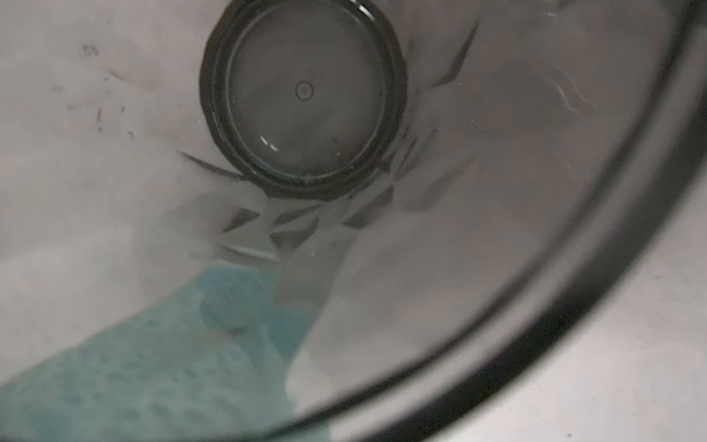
Compute the norm of the vector from the spot at pixel column 691, row 356 to the spot at pixel column 318, row 22. (Unit: centimeters) Digits only. 16.0
Distance of the spot at pixel column 629, row 304 from camera < 10 cm? no
Distance of the spot at pixel column 691, row 356 from the lens (centimeters)? Digits only. 17.1
Next, the distance between the spot at pixel column 331, row 57 and the spot at pixel column 659, row 282. (Unit: centimeters) Digits only. 12.6
what's the real distance the spot at pixel column 698, row 223 to the spot at pixel column 629, row 304
(Unit: centimeters) Digits only. 3.2
